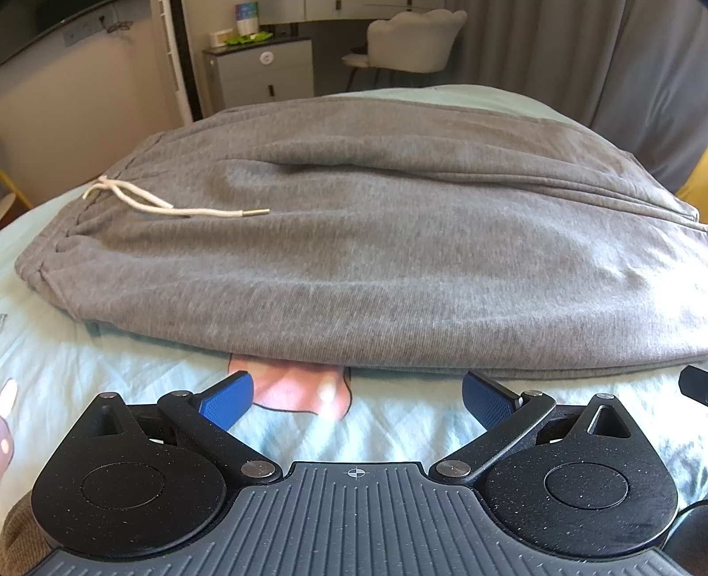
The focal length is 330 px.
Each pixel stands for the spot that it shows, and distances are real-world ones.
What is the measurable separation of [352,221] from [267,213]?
0.072 meters

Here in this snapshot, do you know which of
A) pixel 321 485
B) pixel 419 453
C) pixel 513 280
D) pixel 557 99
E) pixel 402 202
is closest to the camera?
pixel 321 485

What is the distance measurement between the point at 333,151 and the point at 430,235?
0.436 ft

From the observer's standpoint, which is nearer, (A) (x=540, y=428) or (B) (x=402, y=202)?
(A) (x=540, y=428)

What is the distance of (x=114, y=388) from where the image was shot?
18.3cm

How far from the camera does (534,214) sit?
11.80 inches

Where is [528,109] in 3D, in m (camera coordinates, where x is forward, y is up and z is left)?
(0.545, 0.382, -0.360)

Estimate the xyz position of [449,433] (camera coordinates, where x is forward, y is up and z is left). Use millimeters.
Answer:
(185, -85, -57)

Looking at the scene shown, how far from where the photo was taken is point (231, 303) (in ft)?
0.655

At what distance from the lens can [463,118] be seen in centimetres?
45.8

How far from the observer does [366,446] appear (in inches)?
7.05

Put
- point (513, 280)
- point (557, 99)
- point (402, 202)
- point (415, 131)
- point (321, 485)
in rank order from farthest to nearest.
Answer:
point (557, 99) > point (415, 131) > point (402, 202) > point (513, 280) > point (321, 485)

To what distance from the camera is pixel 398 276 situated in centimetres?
24.5

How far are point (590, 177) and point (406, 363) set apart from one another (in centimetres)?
36.5

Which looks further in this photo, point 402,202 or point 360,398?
point 402,202

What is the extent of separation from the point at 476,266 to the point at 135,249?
294 mm

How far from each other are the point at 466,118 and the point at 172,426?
0.545 metres

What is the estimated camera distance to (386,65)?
118.5 cm

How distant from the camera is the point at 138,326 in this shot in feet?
0.634

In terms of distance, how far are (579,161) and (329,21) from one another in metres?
1.311

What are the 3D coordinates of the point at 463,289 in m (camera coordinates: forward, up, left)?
(0.225, 0.003, -0.076)

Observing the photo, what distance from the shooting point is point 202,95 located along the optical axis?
3.985 feet

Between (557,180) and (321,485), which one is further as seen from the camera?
(557,180)
